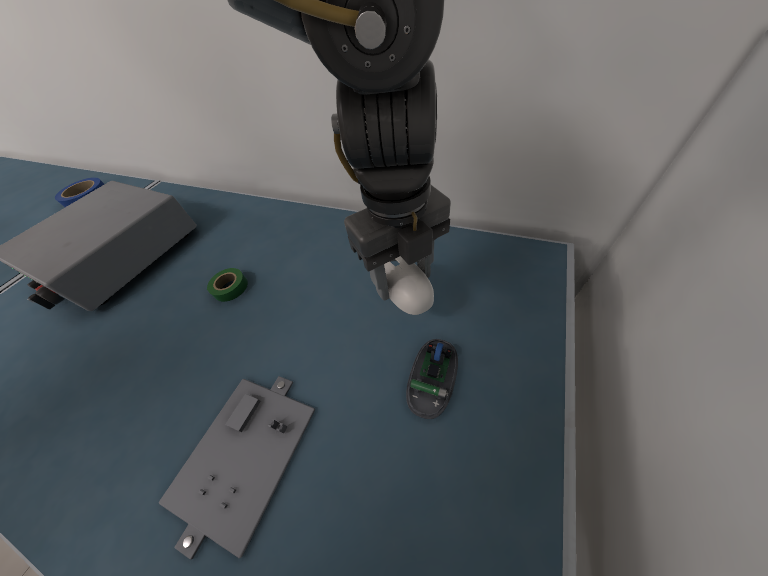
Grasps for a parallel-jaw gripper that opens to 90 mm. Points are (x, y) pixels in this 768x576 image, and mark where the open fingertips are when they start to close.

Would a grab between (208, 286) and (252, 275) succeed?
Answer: Yes

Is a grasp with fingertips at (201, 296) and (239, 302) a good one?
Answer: No

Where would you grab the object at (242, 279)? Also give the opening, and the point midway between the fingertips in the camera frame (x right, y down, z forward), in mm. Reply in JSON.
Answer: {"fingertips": [[208, 301], [249, 273]], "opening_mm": 82, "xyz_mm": [-278, -2, 505]}

